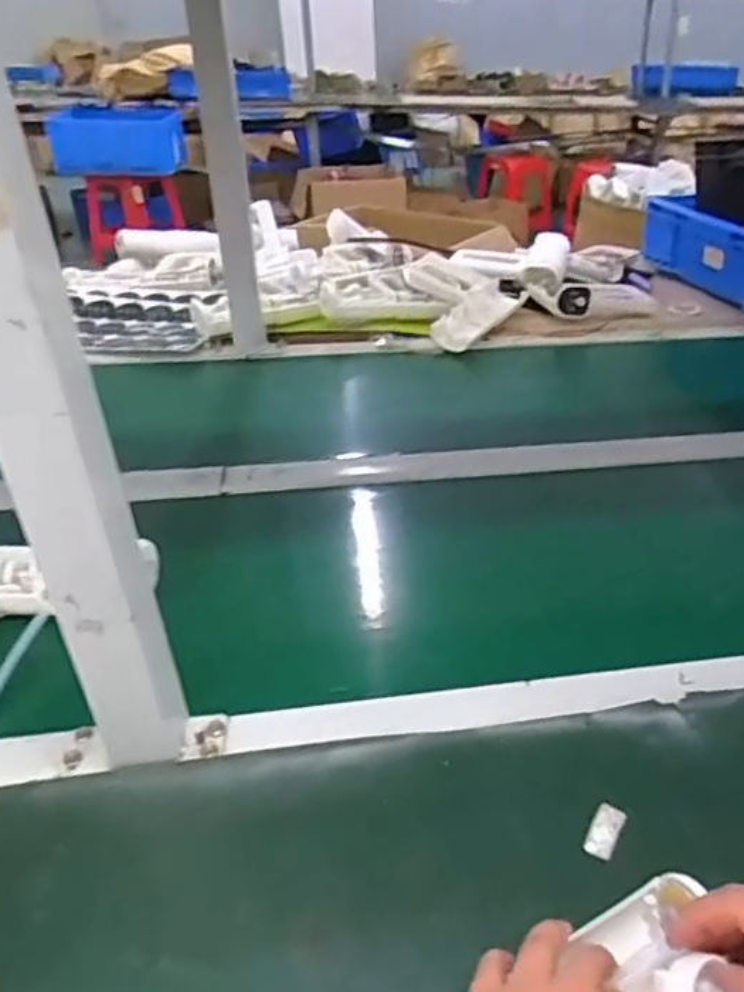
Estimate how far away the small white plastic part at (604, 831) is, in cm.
48.4
